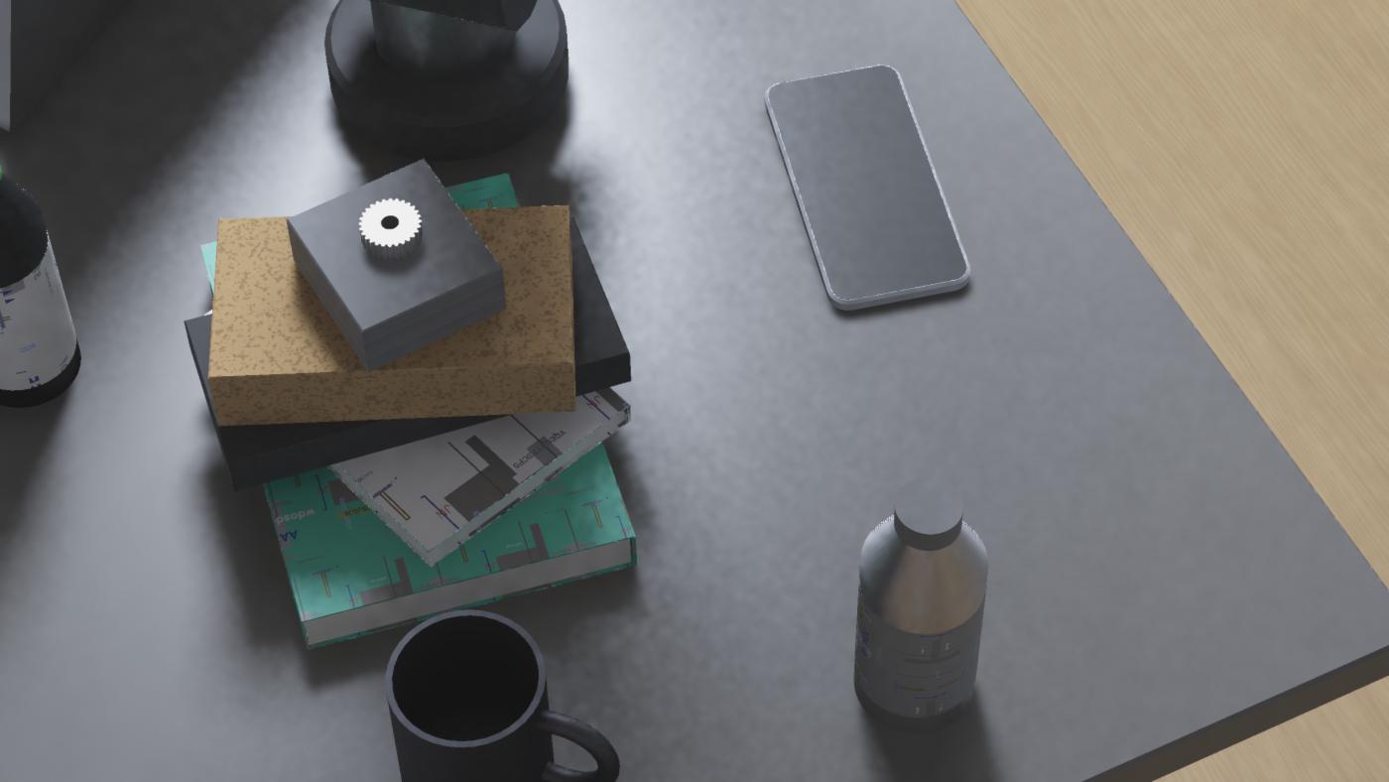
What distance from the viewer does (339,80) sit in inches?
65.58

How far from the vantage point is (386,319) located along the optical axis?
1.440 metres

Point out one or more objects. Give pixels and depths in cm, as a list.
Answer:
- box [403, 288]: 145.1 cm
- gear [399, 225]: 146.0 cm

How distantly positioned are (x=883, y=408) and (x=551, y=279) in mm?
192

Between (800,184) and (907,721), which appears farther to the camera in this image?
(800,184)

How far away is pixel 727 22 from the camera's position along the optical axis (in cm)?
173.2

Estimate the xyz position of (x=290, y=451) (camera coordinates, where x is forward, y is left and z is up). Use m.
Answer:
(1.487, 0.192, -0.029)

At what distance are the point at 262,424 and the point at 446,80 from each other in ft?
0.843

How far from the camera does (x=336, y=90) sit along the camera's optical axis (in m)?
1.676

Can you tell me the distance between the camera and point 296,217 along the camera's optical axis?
1.477 meters

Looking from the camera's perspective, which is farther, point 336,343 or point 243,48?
point 243,48

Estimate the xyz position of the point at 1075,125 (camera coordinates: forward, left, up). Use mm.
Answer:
(2873, -351, 244)

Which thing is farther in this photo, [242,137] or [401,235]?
[242,137]

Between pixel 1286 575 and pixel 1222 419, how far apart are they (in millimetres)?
96

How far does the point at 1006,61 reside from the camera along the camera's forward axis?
2.922m

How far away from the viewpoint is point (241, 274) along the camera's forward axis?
149.8cm

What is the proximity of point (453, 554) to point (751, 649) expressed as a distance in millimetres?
149

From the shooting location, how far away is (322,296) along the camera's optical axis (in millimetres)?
1478
